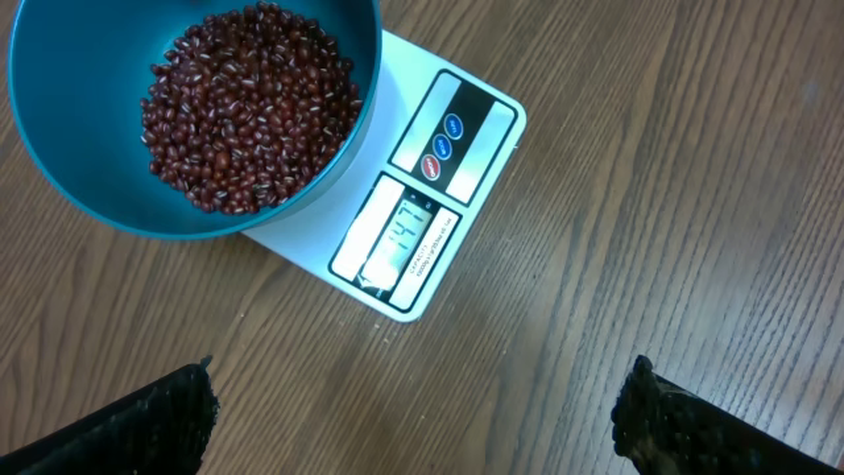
Check whether the bowl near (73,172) sits less than 40cm away from the jaw tips.
a: Yes
b: No
-> a
Tell me if the tool tip is pointed at the scale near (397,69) with no more than 3cm of miss.
a: No
b: Yes
-> a
Left or right of the claw is the beans?
a: right
b: left
-> b
How far ahead of the fingertips, along the approach axis, is the beans?
a: 16.1cm
b: 50.0cm
c: 28.4cm
d: 9.1cm
-> a
